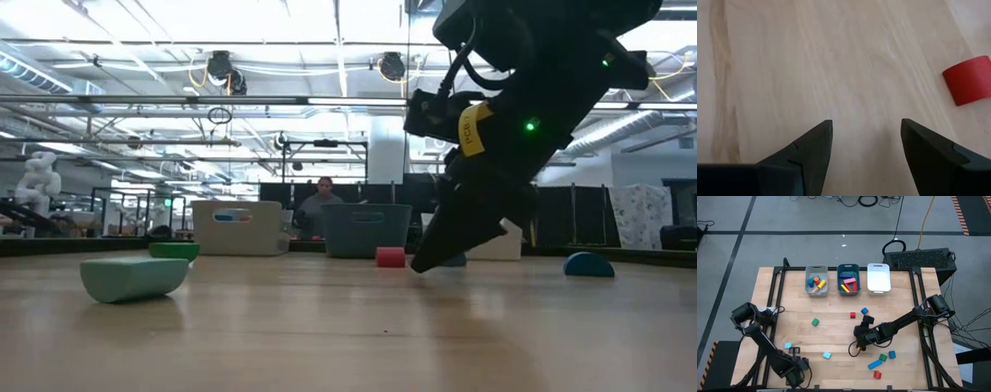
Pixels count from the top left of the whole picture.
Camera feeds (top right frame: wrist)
The red block at [974, 80] within 0.06 m of the fingers' ends? -> Nope
